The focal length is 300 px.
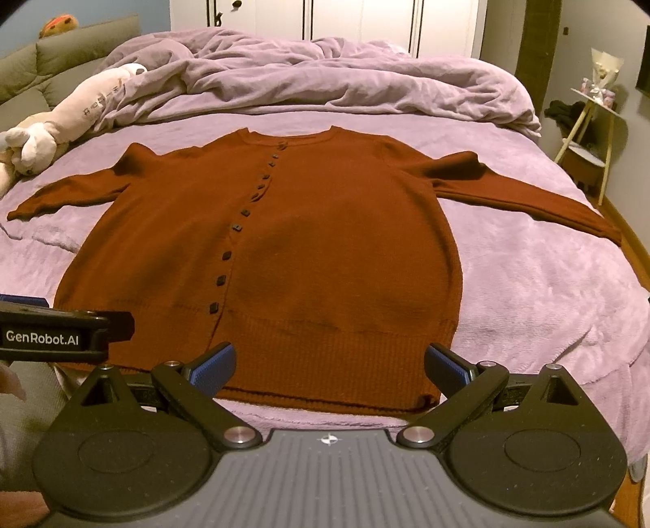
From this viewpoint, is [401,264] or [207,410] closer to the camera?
[207,410]

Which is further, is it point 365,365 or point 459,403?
point 365,365

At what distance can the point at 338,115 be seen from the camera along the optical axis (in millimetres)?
667

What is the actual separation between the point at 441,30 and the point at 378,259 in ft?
7.534

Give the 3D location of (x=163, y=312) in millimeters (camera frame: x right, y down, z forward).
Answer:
(-159, 35, 258)

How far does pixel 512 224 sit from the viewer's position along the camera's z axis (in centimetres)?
35.0

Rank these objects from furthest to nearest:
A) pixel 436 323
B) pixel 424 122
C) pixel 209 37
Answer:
pixel 209 37 → pixel 424 122 → pixel 436 323

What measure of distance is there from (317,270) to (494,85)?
0.841 meters

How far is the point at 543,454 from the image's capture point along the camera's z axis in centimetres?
3.9

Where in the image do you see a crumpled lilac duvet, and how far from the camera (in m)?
[325,77], 0.673 m

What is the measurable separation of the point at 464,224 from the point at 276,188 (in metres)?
0.250

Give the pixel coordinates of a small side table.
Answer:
(590,155)

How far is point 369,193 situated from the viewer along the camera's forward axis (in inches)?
14.94

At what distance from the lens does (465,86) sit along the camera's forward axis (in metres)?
0.716

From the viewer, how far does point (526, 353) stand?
0.772 ft

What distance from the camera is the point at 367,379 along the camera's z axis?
0.753 feet

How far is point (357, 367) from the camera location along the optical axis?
0.772 feet

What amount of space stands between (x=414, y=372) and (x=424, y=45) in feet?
7.786

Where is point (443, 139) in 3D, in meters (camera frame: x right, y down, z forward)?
(0.244, -0.291, 0.569)
